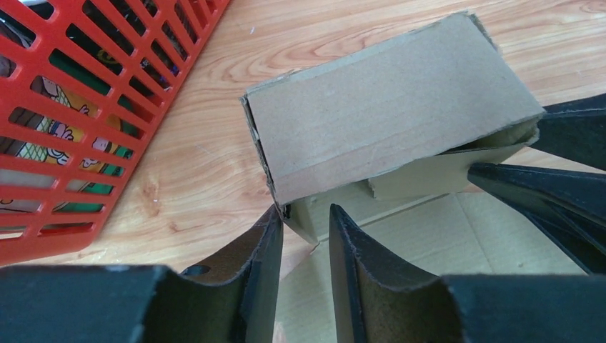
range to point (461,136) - 11.4 centimeters
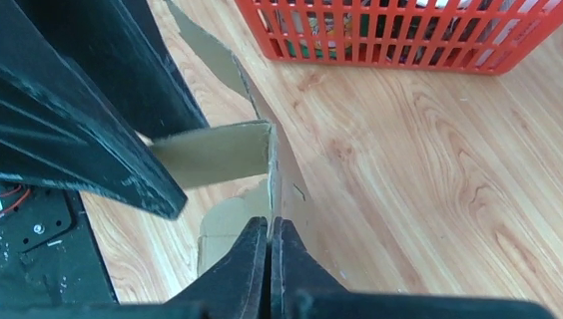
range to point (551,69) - 44.9 centimeters
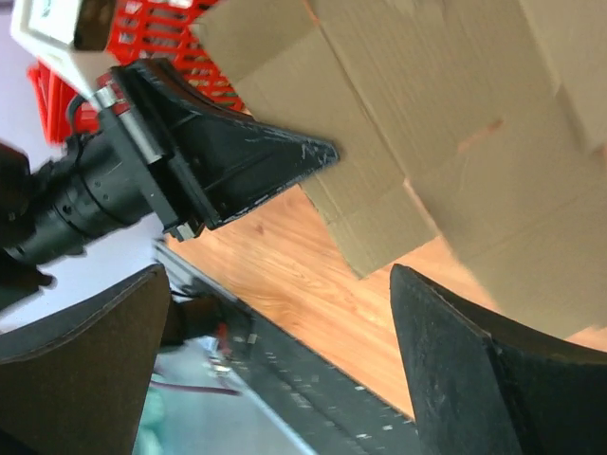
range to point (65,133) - 41.4 centimeters
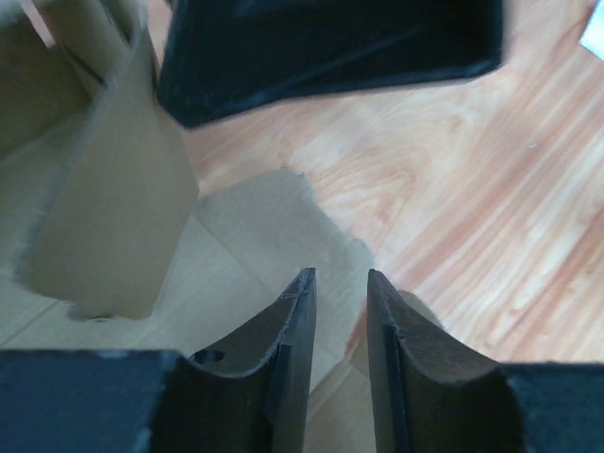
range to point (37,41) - 15.5 centimeters
